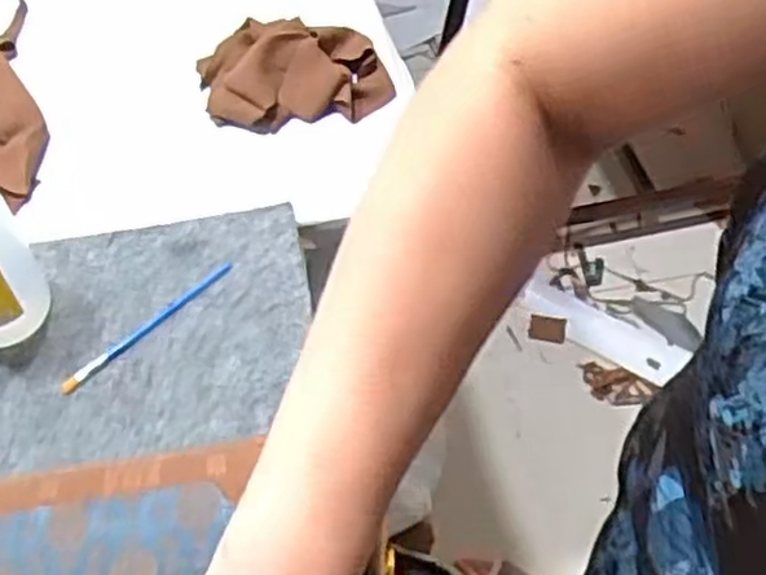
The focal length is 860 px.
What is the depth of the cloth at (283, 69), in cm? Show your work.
Edge pixels: (198, 76), (390, 76)
Real span parallel to the image plane ~ 20.4 cm
Apparent span = 390 - 198 = 192 px
Distance = focal length * real span / apparent span = 860 * 20.4 / 192 = 91.4 cm
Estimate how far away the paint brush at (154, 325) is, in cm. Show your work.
Edge pixels: (61, 392), (229, 263)
Real span parallel to the image plane ~ 17.6 cm
Apparent span = sqrt((229 - 61)**2 + (392 - 263)**2) = 212 px
Distance = focal length * real span / apparent span = 860 * 17.6 / 212 = 71.4 cm
